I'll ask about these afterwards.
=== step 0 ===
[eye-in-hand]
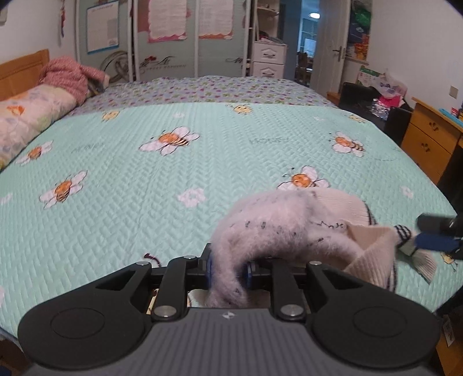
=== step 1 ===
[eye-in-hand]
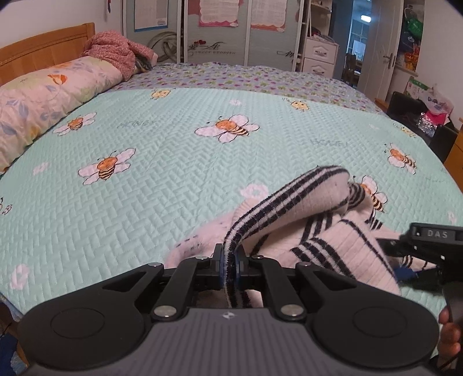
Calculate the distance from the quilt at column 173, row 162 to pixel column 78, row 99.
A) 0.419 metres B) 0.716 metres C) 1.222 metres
B) 0.716 metres
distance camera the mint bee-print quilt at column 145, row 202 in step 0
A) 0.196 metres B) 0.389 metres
B) 0.389 metres
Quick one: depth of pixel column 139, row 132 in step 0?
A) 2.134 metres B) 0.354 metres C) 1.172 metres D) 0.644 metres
D) 0.644 metres
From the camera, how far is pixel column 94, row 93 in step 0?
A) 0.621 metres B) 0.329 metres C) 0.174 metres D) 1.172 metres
D) 1.172 metres
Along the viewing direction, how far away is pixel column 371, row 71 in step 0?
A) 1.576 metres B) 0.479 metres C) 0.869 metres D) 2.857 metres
A) 1.576 metres
